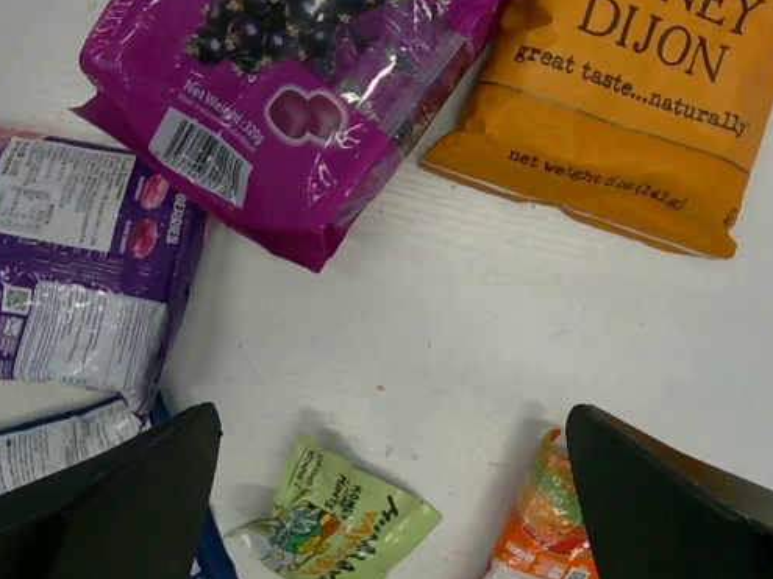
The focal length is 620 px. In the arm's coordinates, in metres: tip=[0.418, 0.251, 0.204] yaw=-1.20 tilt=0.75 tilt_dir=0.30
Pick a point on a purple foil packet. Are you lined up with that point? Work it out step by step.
Purple foil packet: at (277, 86)
Where the gripper would land if lowered vertically: (375, 334)
Gap right in the image ≈ -0.041 m
Gap up in the image ≈ 0.110 m
Image right, in the arm's axes = (cos(yaw), sin(yaw)) = (cos(-1.20), sin(-1.20)) = (0.362, -0.932)
Image up, in the arm's axes = (-sin(yaw), cos(yaw)) = (0.932, 0.362)
Move = gap right * image right + gap up * image up = -0.041 * (0.362, -0.932) + 0.110 * (0.932, 0.362) = (0.088, 0.078) m
Goal = tip + move = (0.418, 0.251) + (0.088, 0.078) = (0.506, 0.329) m
Distance to move = sqrt(0.088^2 + 0.078^2) = 0.118 m
Lined up (within 0.02 m)? 0.118 >= 0.02, so no
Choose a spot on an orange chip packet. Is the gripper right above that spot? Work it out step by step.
Orange chip packet: at (620, 105)
Where the gripper would land if lowered vertically: (375, 334)
Gap right in the image ≈ 0.110 m
Gap up in the image ≈ 0.109 m
Image right, in the arm's axes = (cos(yaw), sin(yaw)) = (cos(-1.20), sin(-1.20)) = (0.362, -0.932)
Image up, in the arm's axes = (-sin(yaw), cos(yaw)) = (0.932, 0.362)
Move = gap right * image right + gap up * image up = 0.110 * (0.362, -0.932) + 0.109 * (0.932, 0.362) = (0.141, -0.063) m
Goal = tip + move = (0.418, 0.251) + (0.141, -0.063) = (0.559, 0.188) m
Distance to move = sqrt(0.141^2 + (-0.063)^2) = 0.154 m
Lined up (within 0.02 m)? 0.154 >= 0.02, so no
